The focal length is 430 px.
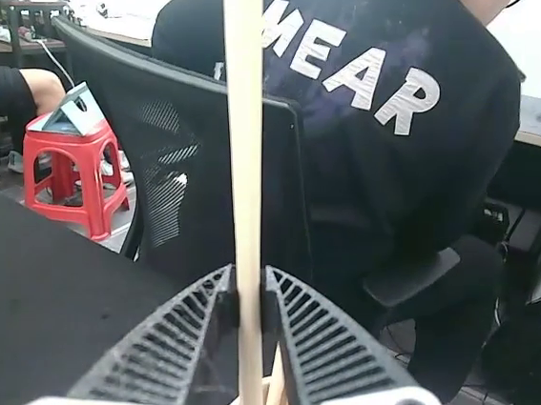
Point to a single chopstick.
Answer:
(243, 122)

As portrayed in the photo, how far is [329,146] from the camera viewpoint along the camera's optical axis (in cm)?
53.9

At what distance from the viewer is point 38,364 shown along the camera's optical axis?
341 millimetres

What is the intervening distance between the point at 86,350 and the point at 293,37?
42.7cm

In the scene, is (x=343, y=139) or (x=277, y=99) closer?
(x=277, y=99)

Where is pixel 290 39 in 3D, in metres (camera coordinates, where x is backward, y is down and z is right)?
(-0.558, -0.210, 0.026)

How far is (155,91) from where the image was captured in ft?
1.651

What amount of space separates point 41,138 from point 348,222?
1.126m

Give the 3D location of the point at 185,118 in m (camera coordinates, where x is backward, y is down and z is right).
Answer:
(-0.506, -0.098, -0.099)

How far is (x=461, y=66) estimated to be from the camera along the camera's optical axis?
0.498m

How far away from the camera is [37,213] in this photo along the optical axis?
50.0 cm

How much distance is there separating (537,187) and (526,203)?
66 millimetres

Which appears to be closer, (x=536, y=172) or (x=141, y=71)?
(x=141, y=71)

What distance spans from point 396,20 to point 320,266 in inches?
13.27

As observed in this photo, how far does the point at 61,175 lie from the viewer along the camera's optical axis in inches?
60.95

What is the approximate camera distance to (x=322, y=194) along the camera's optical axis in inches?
22.45

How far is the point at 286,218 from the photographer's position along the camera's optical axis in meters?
0.514

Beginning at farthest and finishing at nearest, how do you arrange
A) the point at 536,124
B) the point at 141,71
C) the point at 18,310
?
the point at 536,124 → the point at 141,71 → the point at 18,310
